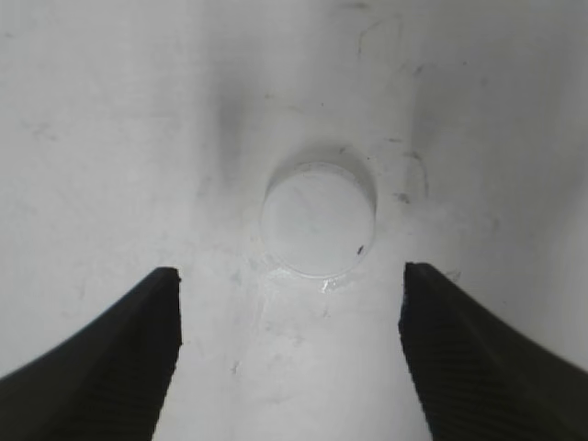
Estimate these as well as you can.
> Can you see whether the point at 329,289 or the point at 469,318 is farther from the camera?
The point at 329,289 is deeper.
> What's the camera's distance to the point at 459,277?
I'd say 15.3 cm.
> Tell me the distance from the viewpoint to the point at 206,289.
Its depth is about 16.7 cm.
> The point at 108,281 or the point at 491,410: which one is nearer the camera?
Going with the point at 491,410.
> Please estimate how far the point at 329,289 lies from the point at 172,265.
It comes to 5.8 cm.
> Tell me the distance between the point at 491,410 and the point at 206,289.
About 11.4 cm.
